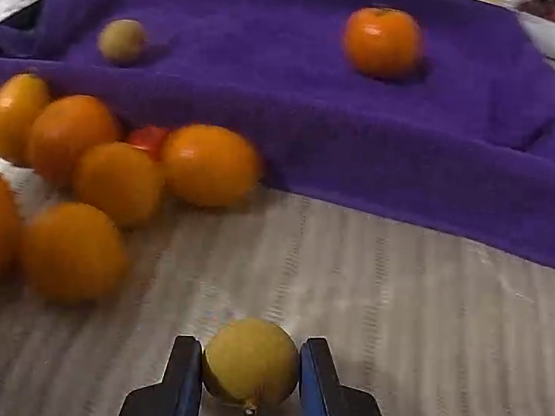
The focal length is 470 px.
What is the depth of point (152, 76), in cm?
18.7
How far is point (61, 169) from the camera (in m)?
0.179
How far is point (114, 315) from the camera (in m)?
0.151
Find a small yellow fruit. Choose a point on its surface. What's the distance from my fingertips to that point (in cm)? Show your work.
Where the fingertips would meet: at (254, 361), depth: about 12.9 cm
Small yellow fruit: at (251, 372), depth: about 10.4 cm
Forward = object depth - fingertip depth = 10.4 - 12.9 = -2.5 cm
Right of the fingertips: about -0.1 cm
Down from the fingertips: about -0.5 cm
Total distance = sqrt(forward^2 + right^2 + down^2) = sqrt((-2.5)^2 + (-0.1)^2 + (-0.5)^2) = 2.6 cm
